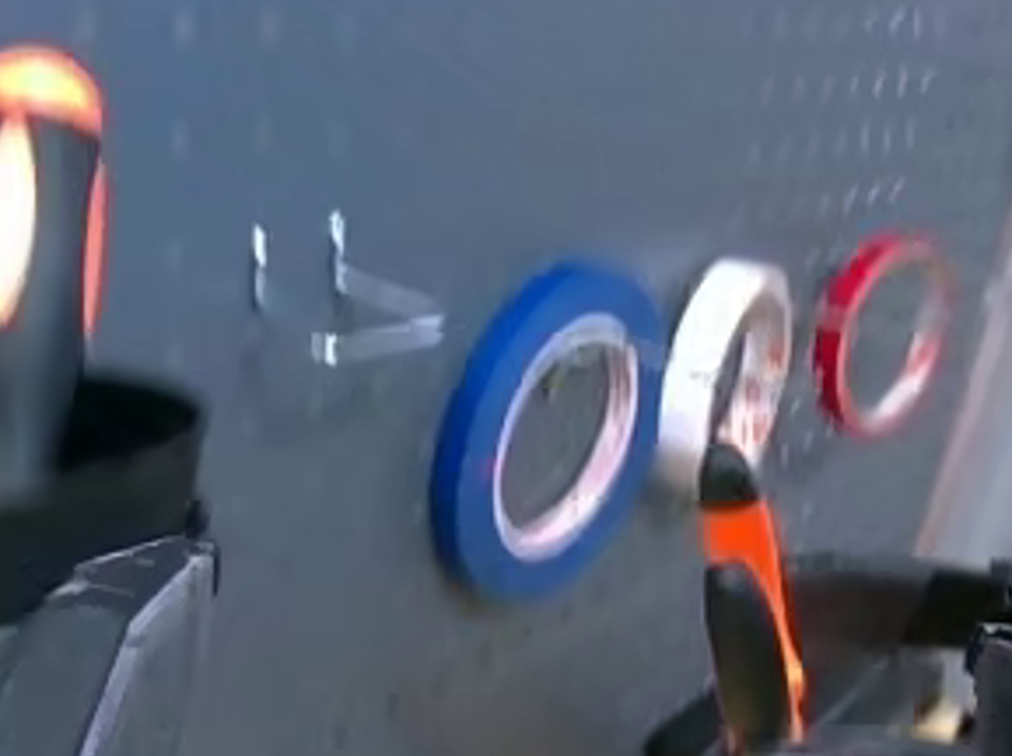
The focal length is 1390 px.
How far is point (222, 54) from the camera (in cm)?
31.8
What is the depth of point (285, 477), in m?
0.379
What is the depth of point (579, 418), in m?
0.483
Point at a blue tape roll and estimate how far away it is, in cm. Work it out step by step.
Position in the image: (572, 309)
Opposite edges: (486, 592), (615, 270)
Apparent size = √((615 - 486)² + (592 - 270)²) = 347 px
Actual size ≈ 11.4 cm
Depth = focal length × actual size / apparent size = 1390 × 11.4 / 347 = 45.7 cm
